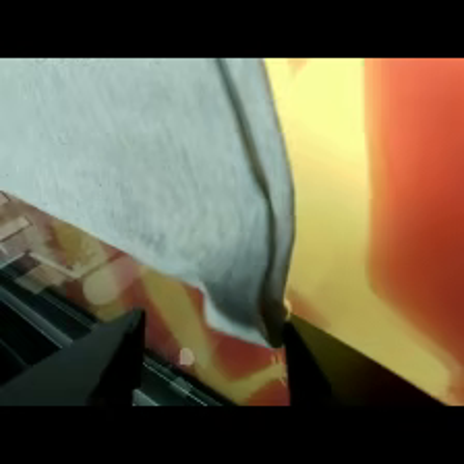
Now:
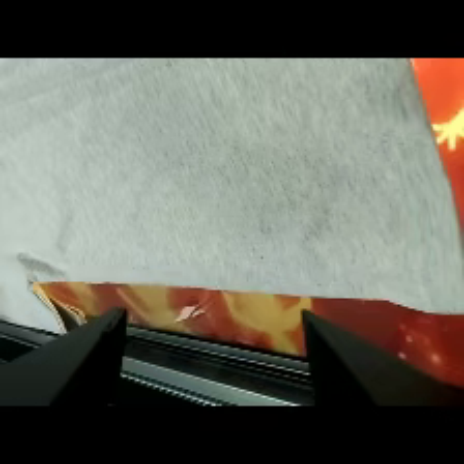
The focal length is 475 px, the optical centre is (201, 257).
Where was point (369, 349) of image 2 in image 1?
on the gripper
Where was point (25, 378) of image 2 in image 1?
on the gripper
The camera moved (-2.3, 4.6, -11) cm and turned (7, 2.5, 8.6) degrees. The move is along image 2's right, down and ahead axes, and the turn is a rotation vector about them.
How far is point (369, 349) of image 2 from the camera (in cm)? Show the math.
Match in image 1: it moves with the camera, so can't triangulate
Depth ≈ 12.8 cm
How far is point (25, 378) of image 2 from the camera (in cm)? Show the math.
Match in image 1: it moves with the camera, so can't triangulate
Depth ≈ 10.9 cm
